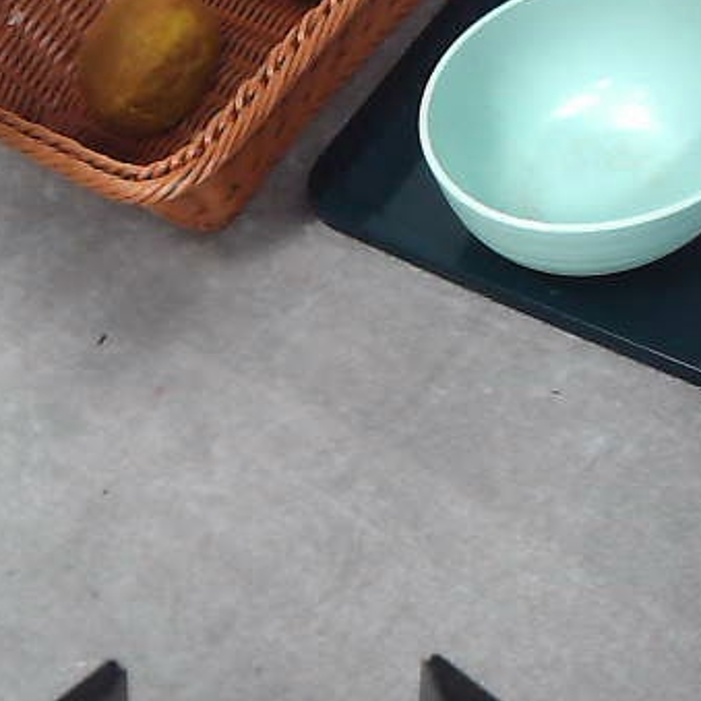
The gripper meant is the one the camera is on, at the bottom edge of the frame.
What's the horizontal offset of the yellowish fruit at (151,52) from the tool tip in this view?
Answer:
5.2 cm left
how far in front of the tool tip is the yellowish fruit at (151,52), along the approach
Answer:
35.3 cm
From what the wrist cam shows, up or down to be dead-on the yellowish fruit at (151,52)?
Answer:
up
